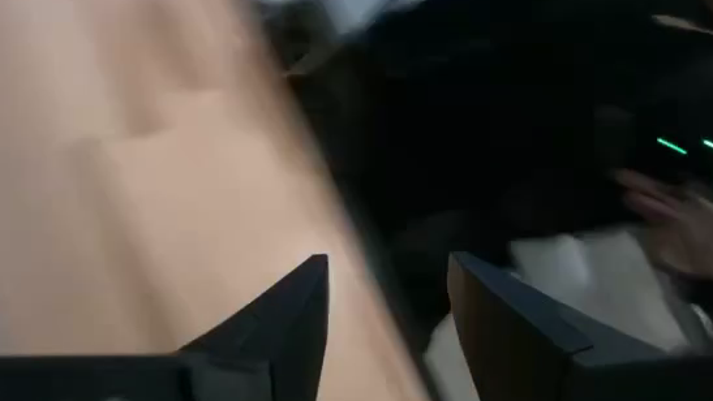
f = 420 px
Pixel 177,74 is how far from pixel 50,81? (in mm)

66

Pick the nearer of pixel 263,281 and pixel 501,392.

pixel 501,392

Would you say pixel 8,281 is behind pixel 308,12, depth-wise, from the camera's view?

Nope.

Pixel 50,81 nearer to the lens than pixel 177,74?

Yep.

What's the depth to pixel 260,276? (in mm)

224

